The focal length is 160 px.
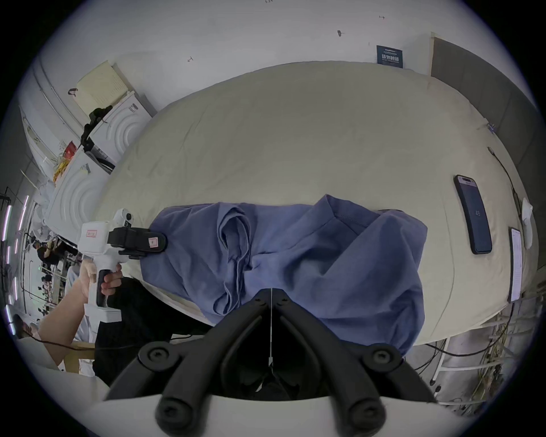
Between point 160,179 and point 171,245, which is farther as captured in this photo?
point 160,179

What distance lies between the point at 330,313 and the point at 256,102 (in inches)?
21.29

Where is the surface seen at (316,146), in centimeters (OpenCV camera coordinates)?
(7.8, -13.1, 26.8)

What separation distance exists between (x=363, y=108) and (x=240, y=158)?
1.044 feet

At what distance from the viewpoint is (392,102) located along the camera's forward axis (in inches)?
10.91

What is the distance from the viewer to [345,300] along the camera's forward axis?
118 mm

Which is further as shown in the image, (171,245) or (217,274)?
(171,245)

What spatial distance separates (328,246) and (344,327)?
84 millimetres

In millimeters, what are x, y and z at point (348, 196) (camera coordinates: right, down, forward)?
(108, -32, 213)

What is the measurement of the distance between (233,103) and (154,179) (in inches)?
14.38

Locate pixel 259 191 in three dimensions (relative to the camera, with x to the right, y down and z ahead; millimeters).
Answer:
(-22, -45, 258)

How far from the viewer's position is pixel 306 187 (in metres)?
0.24

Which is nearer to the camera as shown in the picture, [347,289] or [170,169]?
[347,289]

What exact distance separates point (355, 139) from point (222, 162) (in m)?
0.27

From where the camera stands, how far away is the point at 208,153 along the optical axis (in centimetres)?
34.8

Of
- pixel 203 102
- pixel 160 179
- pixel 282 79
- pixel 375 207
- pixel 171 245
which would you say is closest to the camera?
pixel 375 207

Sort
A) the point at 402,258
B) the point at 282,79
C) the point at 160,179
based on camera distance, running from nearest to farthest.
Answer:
1. the point at 402,258
2. the point at 160,179
3. the point at 282,79

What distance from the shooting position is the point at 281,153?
0.28 m

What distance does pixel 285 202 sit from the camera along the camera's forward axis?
0.24m

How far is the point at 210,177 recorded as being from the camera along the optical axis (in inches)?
12.06

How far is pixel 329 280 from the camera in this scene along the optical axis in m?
0.13

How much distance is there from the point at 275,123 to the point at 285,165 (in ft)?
0.48

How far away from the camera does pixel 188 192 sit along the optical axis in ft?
1.01
